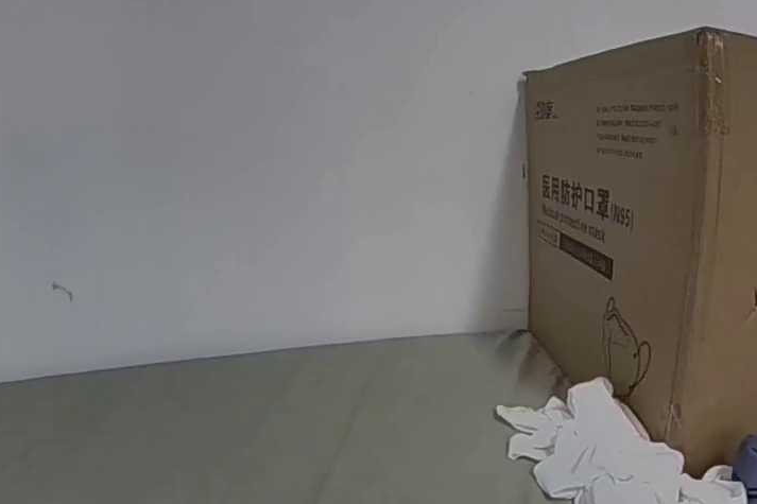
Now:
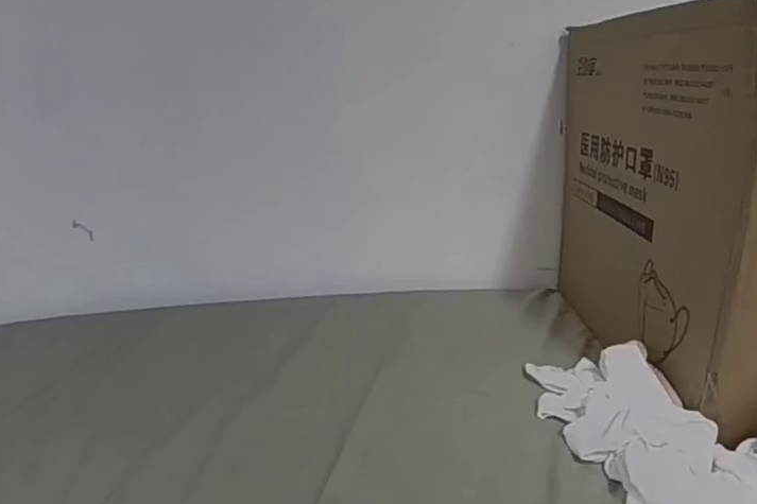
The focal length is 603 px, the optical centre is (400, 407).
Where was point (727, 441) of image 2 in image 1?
[693, 470]
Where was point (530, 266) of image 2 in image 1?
[500, 308]
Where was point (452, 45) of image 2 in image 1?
[414, 96]
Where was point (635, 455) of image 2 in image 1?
[603, 490]
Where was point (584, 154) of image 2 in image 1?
[546, 196]
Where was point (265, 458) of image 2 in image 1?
out of view
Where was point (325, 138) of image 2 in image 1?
[294, 193]
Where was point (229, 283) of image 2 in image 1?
[208, 339]
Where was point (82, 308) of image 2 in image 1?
[65, 367]
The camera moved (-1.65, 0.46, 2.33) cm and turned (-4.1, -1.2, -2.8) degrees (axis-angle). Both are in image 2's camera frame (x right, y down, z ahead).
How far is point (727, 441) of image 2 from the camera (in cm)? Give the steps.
Match in image 1: (693, 470)
Lens distortion: too large to triangulate
Depth by eye ~ 61.1 cm
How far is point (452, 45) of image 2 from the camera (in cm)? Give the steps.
Match in image 1: (414, 96)
Lens distortion: too large to triangulate
Depth by eye ~ 93.5 cm
